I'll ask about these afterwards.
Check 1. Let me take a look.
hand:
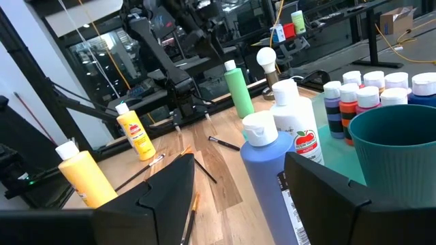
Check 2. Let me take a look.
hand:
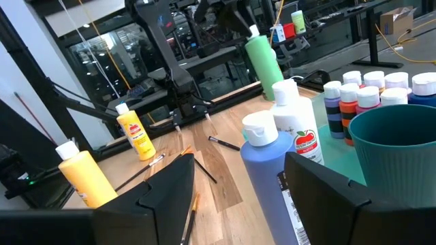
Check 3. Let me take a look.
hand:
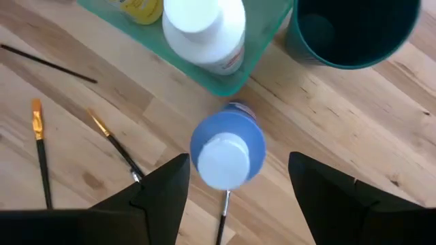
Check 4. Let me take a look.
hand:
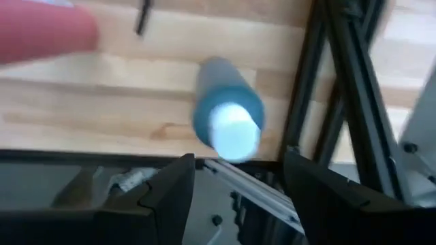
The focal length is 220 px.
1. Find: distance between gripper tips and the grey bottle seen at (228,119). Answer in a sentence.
The distance from the fingertips to the grey bottle seen at (228,119) is 2.6 centimeters.
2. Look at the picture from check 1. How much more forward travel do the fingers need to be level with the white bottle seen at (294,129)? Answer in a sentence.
Counting only the direction the gripper points, the white bottle seen at (294,129) is ahead of the jaw tips by 13.4 centimeters.
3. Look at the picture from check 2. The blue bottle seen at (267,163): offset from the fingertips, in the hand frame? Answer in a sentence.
The three-part move needed to put the fingertips on the blue bottle seen at (267,163) is 2.7 centimeters to the right, 4.1 centimeters down and 6.5 centimeters forward.
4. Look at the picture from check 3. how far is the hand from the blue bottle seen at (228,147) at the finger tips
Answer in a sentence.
The blue bottle seen at (228,147) sits 1.0 centimeters from the gripper's fingertips.
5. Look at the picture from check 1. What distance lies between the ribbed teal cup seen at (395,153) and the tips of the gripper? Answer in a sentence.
The ribbed teal cup seen at (395,153) is located 16.1 centimeters from the end effector's fingertips.
